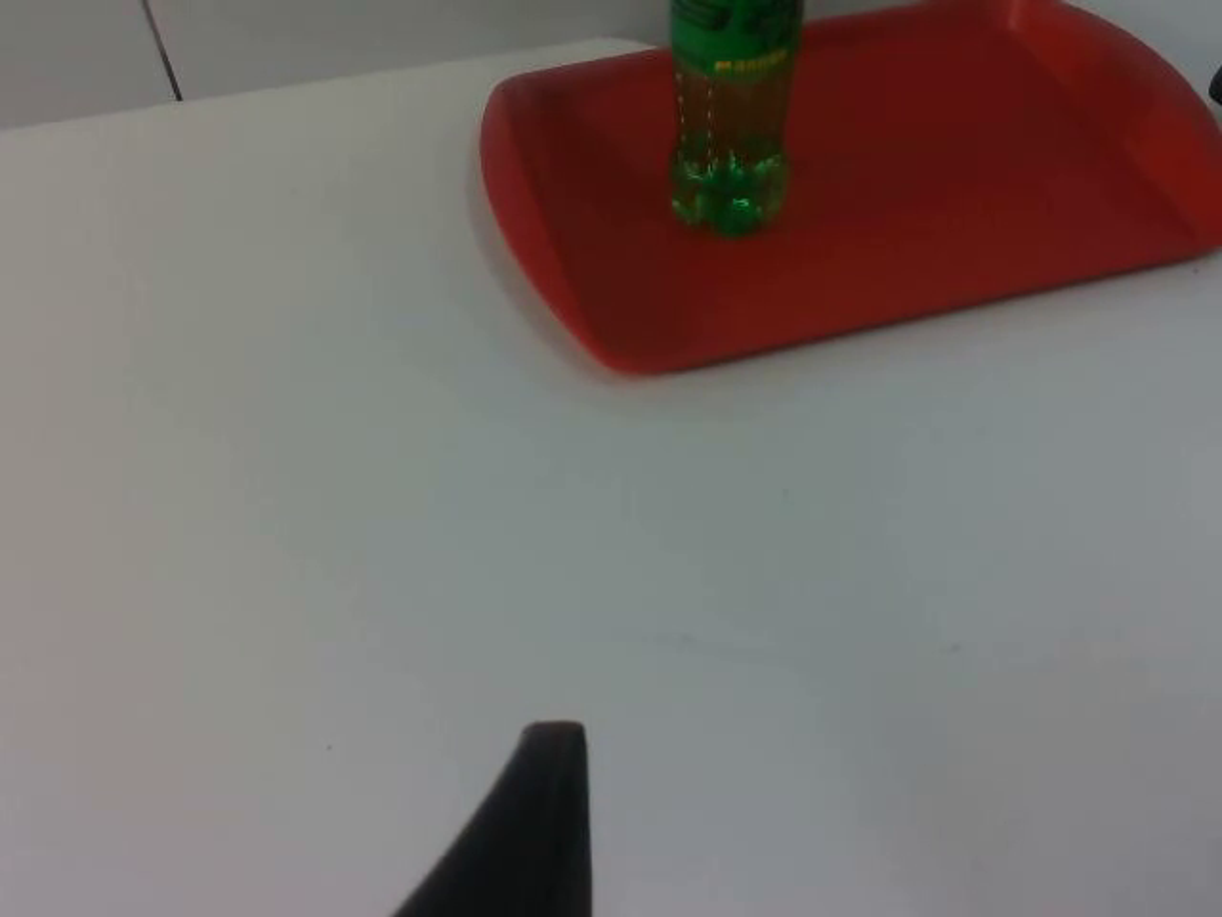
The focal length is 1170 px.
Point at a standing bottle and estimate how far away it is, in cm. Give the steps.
Position in the image: (730, 115)
Opposite edges: (676, 118), (785, 118)
Apparent span = 785 - 676 = 109 px
True span: about 5.3 cm
Depth = focal length * true span / apparent span = 1170 * 5.3 / 109 = 56.9 cm
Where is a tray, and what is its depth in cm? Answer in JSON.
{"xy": [917, 251], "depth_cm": 60.6}
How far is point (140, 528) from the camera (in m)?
0.503
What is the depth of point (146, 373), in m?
0.564
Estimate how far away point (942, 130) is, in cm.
67.5
